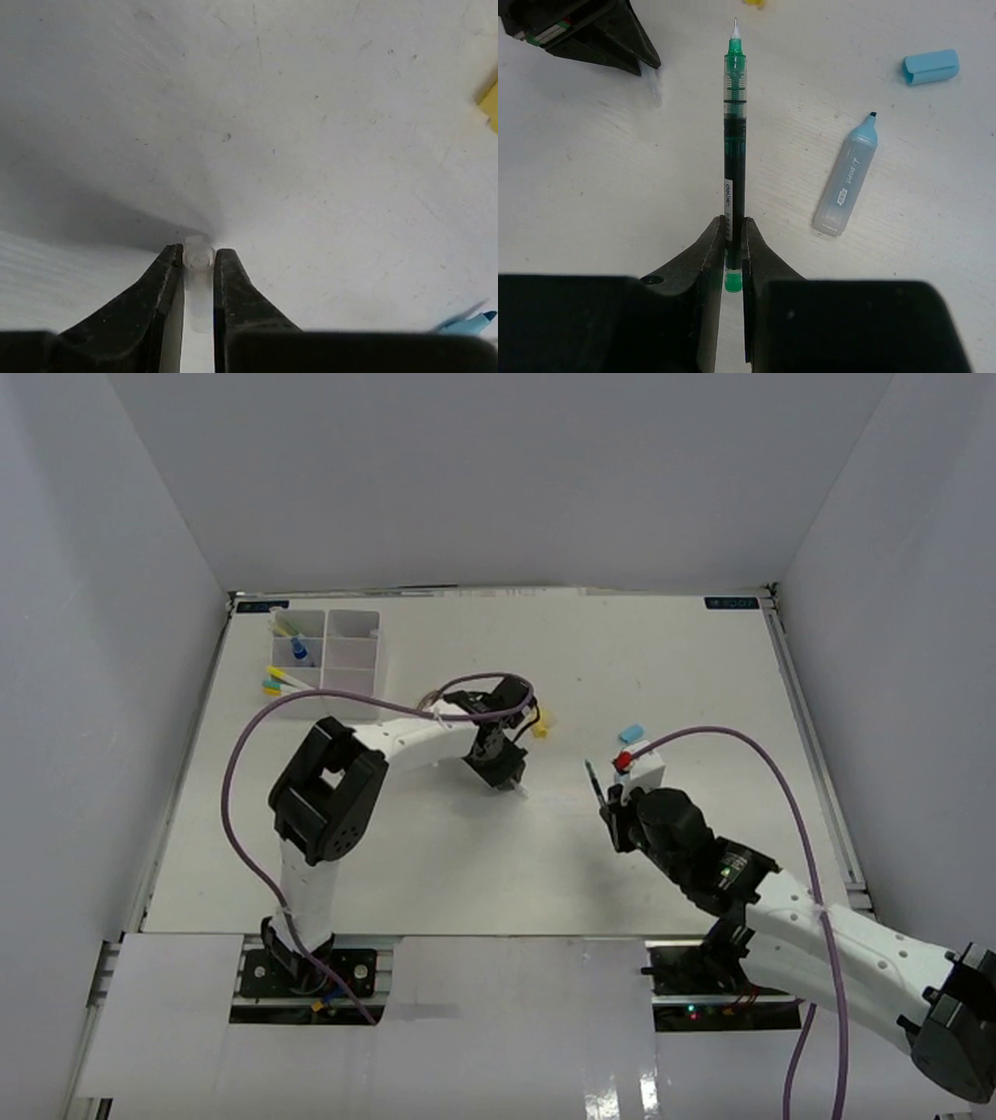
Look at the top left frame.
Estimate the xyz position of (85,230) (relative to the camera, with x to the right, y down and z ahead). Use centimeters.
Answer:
(-5.0, 1.4, 13.4)

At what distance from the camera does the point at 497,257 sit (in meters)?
0.228

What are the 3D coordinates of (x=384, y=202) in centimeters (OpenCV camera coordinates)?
(5.1, 0.6, 17.1)

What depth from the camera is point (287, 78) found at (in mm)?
124

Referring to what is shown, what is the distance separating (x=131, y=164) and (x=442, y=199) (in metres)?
0.124

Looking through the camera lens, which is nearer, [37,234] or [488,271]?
[37,234]

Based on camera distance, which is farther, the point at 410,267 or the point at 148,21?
the point at 410,267

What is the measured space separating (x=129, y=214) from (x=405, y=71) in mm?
93

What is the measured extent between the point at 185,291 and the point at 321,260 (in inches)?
2.26

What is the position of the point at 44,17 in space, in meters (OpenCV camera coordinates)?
(-0.044, -0.036, 0.094)

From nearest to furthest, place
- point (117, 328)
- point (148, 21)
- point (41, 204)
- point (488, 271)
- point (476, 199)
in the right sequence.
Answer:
point (117, 328) < point (148, 21) < point (41, 204) < point (476, 199) < point (488, 271)

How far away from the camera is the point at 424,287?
0.223 meters

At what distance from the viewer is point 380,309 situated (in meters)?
0.225

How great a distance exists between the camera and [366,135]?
0.146 metres

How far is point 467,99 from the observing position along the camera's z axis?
15.1cm

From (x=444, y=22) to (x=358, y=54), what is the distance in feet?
0.086

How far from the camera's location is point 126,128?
0.117 metres

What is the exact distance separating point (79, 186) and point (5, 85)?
0.112 ft

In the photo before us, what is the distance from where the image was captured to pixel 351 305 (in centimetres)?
21.3

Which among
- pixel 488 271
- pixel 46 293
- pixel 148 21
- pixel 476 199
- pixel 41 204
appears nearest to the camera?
pixel 148 21

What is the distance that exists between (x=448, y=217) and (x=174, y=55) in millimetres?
138

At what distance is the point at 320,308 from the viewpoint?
0.206m

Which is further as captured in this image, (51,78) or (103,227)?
(103,227)
